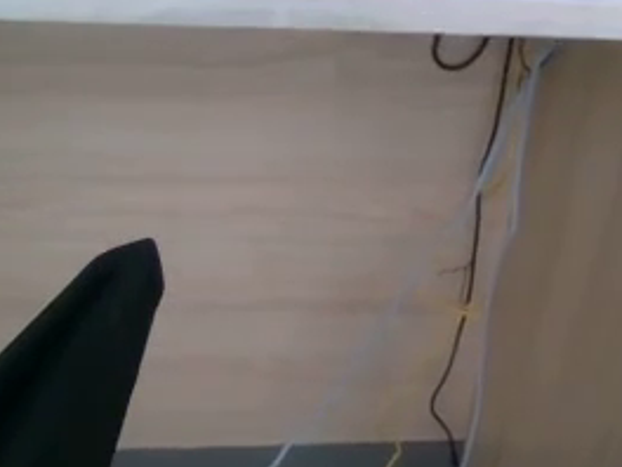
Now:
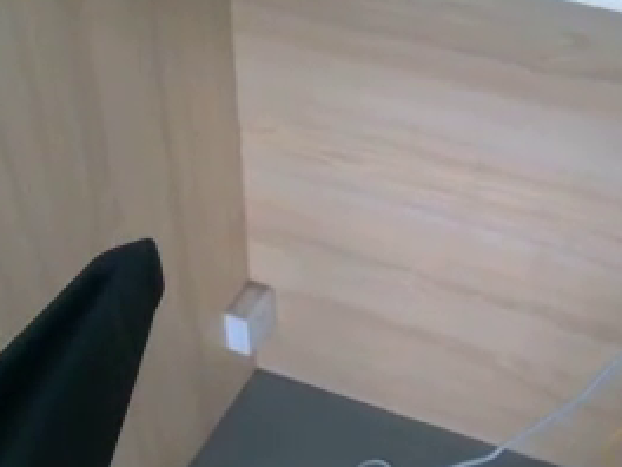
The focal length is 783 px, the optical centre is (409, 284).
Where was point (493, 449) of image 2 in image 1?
[279, 450]
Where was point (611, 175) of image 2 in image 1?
[307, 155]
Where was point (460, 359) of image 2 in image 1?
[217, 375]
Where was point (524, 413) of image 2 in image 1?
[298, 406]
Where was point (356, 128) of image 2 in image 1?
[21, 169]
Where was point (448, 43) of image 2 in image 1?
[94, 57]
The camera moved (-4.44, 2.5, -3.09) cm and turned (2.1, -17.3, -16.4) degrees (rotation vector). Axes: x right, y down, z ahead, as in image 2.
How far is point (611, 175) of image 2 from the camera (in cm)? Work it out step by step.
In image 1: (307, 155)
Lens distortion: small
With the camera's turn undone = (307, 155) rotated by (-2.1, 17.3, 16.4) degrees = (579, 193)
Shift in x = 579 - 611 = -32 px
Pixels from centre = 579 - 409 = 170 px
Depth = (focal length * move right - pixels from centre * move ahead) / shift = (783 * (-4.44) - 170 * (-3.09)) / (-32) = (-3476.52 - (-525.3)) / (-32) = -2951.22 / (-32) = 92.2 cm
